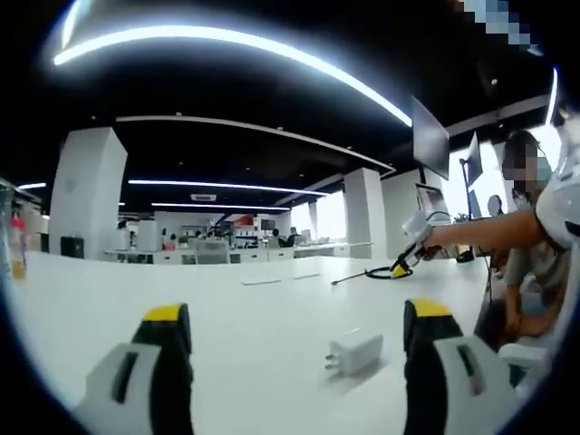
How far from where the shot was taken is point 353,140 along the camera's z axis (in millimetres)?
3620

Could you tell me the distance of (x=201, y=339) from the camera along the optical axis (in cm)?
20.5

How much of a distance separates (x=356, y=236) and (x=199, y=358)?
16.315ft

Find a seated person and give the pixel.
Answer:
[542,279]

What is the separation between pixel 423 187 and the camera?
879 millimetres

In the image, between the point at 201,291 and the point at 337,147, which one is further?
the point at 337,147

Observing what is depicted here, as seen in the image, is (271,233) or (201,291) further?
(271,233)

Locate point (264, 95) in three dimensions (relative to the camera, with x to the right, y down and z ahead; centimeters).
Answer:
(-41.4, -171.7, 230.6)

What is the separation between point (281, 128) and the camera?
2.89 metres

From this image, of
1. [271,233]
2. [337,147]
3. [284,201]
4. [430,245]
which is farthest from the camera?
[284,201]

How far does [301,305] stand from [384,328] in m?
0.19

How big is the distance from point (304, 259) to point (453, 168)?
4461 mm

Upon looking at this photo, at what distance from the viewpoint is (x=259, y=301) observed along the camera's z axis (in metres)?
0.41

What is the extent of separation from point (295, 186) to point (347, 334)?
19.442ft

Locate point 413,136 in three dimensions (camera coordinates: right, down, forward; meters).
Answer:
(0.563, -0.374, 0.707)

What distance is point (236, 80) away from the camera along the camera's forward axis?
1.93m

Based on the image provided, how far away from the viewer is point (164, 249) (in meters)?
2.35

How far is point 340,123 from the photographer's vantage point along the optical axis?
3.06 metres
